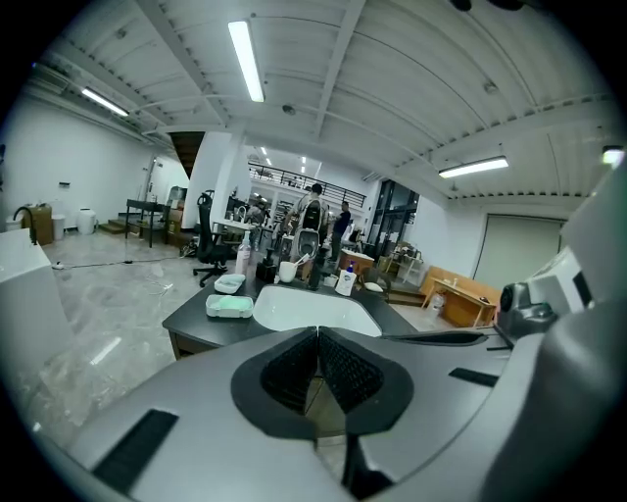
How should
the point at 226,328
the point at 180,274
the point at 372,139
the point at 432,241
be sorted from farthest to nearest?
the point at 432,241, the point at 372,139, the point at 180,274, the point at 226,328

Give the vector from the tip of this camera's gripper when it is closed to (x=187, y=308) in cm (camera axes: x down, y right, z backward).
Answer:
(8.8, -34.3, -19.3)

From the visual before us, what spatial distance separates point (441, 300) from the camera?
97.72 inches

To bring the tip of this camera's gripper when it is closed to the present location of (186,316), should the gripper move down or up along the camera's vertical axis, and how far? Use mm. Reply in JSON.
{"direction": "down", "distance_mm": 98}

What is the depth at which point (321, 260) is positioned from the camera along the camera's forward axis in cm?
67.1

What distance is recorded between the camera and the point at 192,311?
0.993ft

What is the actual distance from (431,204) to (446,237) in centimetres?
123.0

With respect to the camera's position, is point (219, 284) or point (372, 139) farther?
point (372, 139)

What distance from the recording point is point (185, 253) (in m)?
2.159

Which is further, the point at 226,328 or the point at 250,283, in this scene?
the point at 250,283

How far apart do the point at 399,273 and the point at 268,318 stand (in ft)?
16.100

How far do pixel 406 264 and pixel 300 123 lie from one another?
4.458m

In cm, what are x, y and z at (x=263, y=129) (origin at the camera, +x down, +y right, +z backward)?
(-246.8, -104.9, -233.0)

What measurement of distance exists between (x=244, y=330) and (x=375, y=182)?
244.86 inches

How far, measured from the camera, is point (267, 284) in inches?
23.91

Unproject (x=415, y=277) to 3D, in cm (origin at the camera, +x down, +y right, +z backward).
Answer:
(70.2, 297.4, -390.9)

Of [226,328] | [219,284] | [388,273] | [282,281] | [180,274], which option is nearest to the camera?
[226,328]

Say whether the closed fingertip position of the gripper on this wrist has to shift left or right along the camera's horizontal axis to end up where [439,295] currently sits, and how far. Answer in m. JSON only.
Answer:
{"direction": "right", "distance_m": 2.578}

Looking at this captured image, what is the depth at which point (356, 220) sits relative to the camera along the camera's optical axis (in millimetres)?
5603

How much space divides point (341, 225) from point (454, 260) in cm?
301.1

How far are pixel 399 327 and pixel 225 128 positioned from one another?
156.31 inches

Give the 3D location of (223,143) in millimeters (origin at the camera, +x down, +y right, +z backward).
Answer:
(-2566, -2131, -2623)

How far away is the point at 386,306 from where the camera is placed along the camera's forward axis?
68.2 cm

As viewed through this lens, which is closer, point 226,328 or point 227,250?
point 226,328

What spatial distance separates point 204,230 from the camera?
5.053ft

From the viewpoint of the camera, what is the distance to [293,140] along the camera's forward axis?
2.466 meters

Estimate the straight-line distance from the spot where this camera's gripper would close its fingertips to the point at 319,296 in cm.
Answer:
56.8
